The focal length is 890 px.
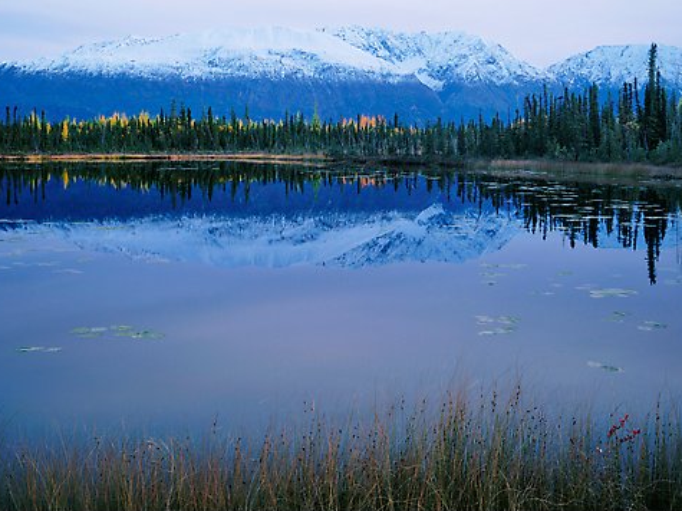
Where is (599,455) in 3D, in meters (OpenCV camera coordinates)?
(2.76, 2.14, 9.39)

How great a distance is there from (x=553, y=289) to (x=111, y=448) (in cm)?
1378

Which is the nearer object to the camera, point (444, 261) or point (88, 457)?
point (88, 457)

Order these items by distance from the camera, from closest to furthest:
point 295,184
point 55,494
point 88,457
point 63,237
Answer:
point 55,494
point 88,457
point 63,237
point 295,184

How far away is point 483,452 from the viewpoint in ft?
29.1

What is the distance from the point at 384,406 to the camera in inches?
458

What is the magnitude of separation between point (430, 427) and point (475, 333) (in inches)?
243

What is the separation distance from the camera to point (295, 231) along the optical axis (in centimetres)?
3630

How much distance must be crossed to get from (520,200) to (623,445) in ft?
134

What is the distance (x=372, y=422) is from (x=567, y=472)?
9.55ft

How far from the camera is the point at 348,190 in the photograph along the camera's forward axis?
6495 cm

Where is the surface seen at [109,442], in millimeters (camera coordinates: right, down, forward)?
(-2677, 2175, 10411)

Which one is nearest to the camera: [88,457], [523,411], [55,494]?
[55,494]

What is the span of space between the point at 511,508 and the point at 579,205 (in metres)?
38.3

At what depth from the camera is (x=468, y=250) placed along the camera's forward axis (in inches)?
1158

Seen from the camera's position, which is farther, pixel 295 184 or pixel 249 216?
pixel 295 184

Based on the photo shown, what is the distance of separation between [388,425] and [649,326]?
27.0 ft

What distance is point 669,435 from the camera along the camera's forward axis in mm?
9383

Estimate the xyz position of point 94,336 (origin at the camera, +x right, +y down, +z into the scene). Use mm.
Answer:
(-4451, 1465, 16207)

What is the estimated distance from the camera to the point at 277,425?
1095 centimetres

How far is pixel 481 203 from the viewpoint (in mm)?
49882

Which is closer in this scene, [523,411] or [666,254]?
[523,411]

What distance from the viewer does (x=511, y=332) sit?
16.2 m
